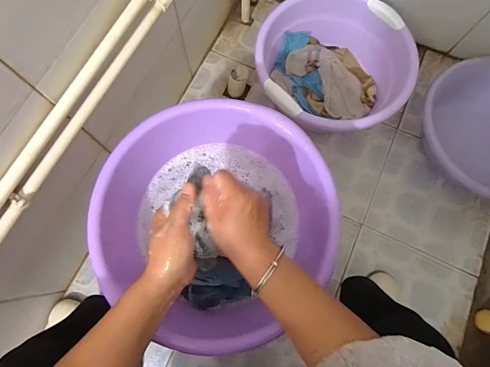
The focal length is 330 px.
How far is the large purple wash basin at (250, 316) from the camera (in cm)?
54.9
